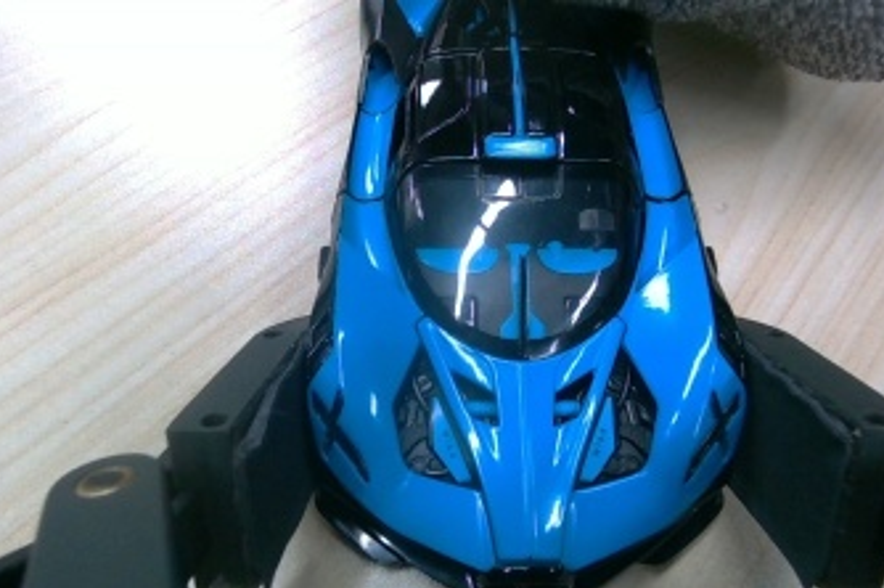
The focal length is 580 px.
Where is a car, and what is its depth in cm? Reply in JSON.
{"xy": [525, 361], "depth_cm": 7.8}
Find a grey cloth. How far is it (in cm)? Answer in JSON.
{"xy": [856, 41], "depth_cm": 11.5}
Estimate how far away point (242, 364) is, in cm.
7.7
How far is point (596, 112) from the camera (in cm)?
9.0
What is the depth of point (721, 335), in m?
0.080
